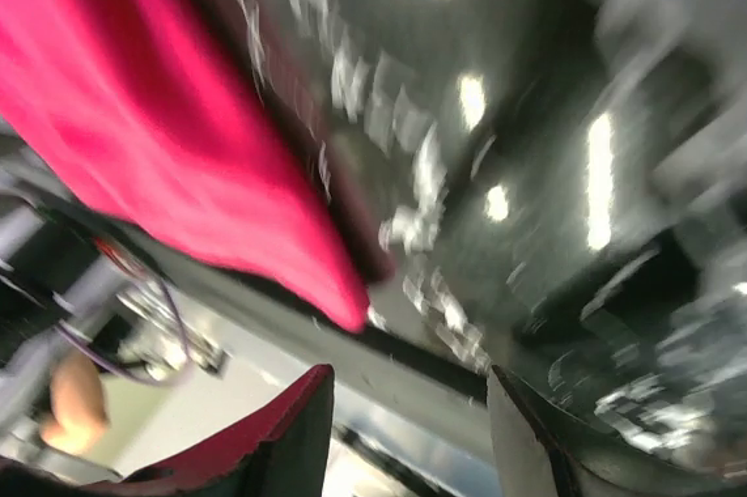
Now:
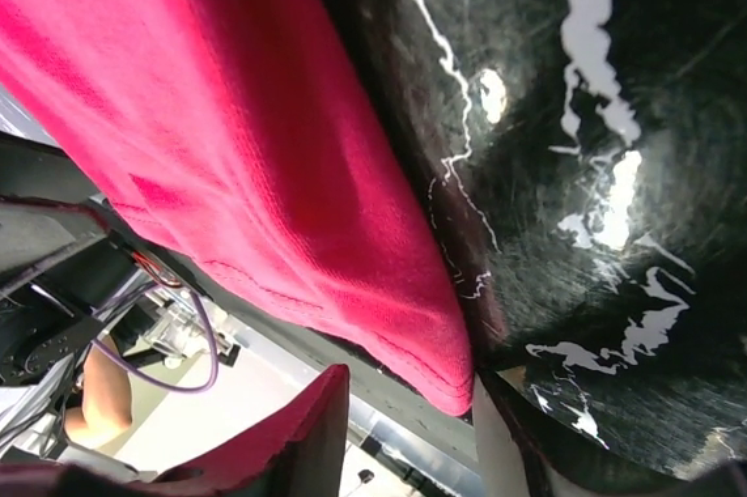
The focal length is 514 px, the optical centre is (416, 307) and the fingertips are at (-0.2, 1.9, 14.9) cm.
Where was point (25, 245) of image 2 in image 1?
out of view
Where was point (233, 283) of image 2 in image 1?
[160, 228]
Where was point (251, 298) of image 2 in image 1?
[181, 248]
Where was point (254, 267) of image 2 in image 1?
[166, 201]
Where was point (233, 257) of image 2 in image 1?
[149, 195]
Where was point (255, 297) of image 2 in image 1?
[182, 243]
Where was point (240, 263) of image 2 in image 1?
[156, 200]
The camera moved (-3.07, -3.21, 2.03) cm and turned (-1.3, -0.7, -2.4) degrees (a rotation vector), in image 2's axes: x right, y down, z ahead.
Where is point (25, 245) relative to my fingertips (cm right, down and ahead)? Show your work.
Match in image 1: out of view, so can't triangulate
Depth ≈ 21.0 cm
Right of the camera ≈ -16.2 cm
Down from the camera ≈ -2.6 cm
Offset = (right, down, depth) - fingertips = (-16.2, -2.6, 21.0) - (-0.2, 1.9, 14.9) = (-16.0, -4.5, 6.1) cm
Between the fingers? no
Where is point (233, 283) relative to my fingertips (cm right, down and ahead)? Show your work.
Match in image 1: (160, 228)
Lens distortion: small
Without the rotation = (160, 228) rotated by (1.3, 0.7, 2.4) degrees = (171, 206)
Shift in y = 206 - 283 = -77 px
Pixels from centre = 206 - 307 = -101 px
Depth = (focal length * move down - pixels from centre * move ahead) / shift = (514 * (-3.21) - (-101) * 2.03) / (-77) = (-1649.94 - (-205.03)) / (-77) = -1444.91 / (-77) = 18.8 cm
Right of the camera = (x - centre x) * depth / focal length = (233 - 416) * 18.8 / 514 = -6.7 cm
Down from the camera = (y - centre y) * depth / focal length = (283 - 307) * 18.8 / 514 = -0.9 cm
Offset = (right, down, depth) - fingertips = (-6.7, -0.9, 18.8) - (-0.2, 1.9, 14.9) = (-6.5, -2.8, 3.9) cm
Between the fingers? no
